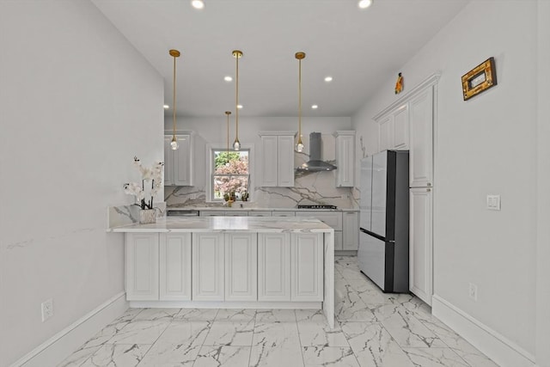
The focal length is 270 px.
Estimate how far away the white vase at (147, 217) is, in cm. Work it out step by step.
Opposite edges: (139, 216), (156, 216)
Real size ≈ 17.7 cm
Size in pixels = 156 - 139 = 17 px
Depth = focal length · real size / size in pixels = 270 · 17.7 / 17 = 281.1 cm
